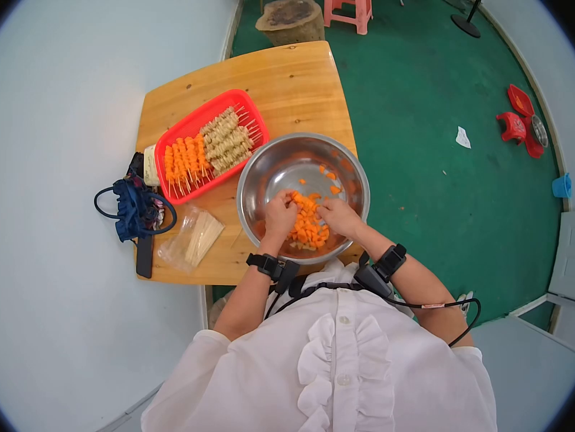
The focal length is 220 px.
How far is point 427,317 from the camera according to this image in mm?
281

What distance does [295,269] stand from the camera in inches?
16.93

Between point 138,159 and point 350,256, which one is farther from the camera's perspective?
point 138,159

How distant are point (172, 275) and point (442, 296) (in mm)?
699

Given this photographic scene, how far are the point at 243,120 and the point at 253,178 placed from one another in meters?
0.196

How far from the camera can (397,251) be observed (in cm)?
33.3

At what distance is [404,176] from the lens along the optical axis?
1.194 m

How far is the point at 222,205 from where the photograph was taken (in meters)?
0.589

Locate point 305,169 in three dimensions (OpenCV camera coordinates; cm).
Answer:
(4.5, -11.7, 55.3)

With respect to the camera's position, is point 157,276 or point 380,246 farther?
point 157,276

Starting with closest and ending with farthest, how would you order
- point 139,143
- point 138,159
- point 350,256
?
1. point 350,256
2. point 138,159
3. point 139,143

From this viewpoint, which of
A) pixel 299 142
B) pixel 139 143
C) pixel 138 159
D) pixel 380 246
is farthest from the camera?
pixel 139 143

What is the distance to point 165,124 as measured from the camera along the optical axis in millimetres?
652

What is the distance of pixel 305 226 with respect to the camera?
1.775 ft

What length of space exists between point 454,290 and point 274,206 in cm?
143.1

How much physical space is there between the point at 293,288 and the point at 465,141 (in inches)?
61.92

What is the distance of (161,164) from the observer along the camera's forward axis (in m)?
0.539

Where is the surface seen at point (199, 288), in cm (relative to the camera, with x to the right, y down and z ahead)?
(-49.3, 41.2, 113.6)

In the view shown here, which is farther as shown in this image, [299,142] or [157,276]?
[157,276]

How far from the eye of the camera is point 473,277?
107.5cm

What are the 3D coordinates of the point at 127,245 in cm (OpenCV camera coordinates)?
(-55.5, 10.1, 61.7)

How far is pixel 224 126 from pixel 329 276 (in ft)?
1.497

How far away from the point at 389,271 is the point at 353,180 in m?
0.213
